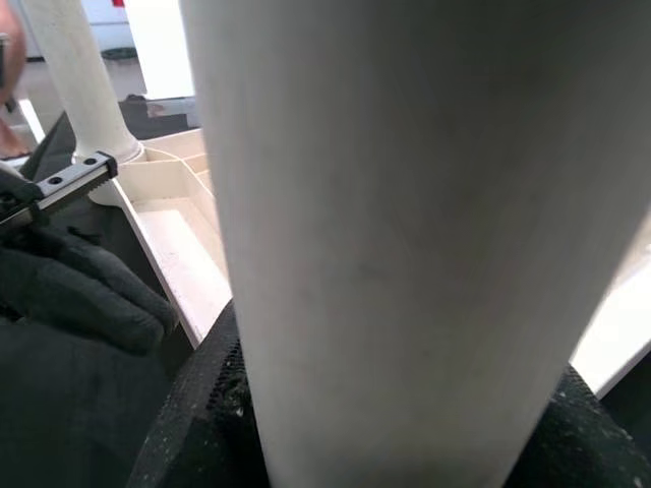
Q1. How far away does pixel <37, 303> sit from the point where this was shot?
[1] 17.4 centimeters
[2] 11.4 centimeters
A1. 1

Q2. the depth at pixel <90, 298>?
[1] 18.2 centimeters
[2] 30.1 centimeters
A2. 1

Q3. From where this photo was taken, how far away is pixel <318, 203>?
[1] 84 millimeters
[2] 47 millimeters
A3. 2

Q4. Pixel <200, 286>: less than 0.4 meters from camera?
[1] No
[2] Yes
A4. 2

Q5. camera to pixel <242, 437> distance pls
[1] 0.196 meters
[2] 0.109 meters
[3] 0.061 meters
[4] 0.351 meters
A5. 3

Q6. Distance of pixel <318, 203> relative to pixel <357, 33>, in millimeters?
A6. 18 millimeters

